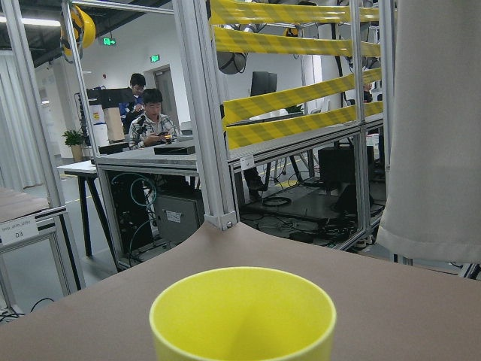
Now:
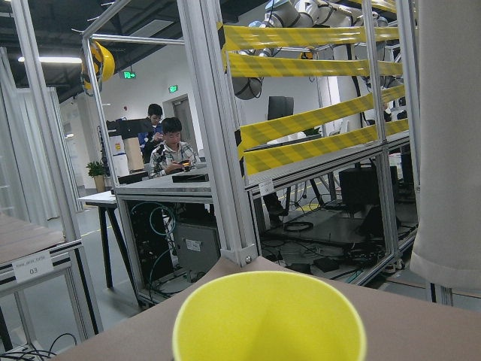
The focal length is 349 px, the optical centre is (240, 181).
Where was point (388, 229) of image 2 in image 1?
[362, 206]
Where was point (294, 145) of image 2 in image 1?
[275, 122]
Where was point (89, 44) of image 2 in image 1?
[69, 8]
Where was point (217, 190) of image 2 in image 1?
[203, 162]
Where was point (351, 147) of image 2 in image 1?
[331, 126]
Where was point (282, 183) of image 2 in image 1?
[263, 158]
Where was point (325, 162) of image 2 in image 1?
[305, 139]
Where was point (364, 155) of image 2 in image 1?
[343, 134]
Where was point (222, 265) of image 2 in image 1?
[205, 230]
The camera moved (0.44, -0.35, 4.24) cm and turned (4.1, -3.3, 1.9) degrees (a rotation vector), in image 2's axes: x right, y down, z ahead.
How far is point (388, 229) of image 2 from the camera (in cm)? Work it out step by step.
Match in image 1: (362, 206)
Lens distortion: small
Without the rotation = (362, 206) rotated by (-4.1, 3.3, -1.9) degrees = (387, 228)
Parallax in x = 387 - 388 = -1 px, too small to triangulate
Depth by eye ≈ 220.2 cm
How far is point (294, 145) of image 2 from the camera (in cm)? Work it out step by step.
Match in image 1: (275, 122)
Lens distortion: small
Without the rotation = (275, 122) rotated by (-4.1, 3.3, -1.9) degrees = (293, 146)
Parallax in x = 293 - 294 = -1 px, too small to triangulate
Depth by eye ≈ 159.4 cm
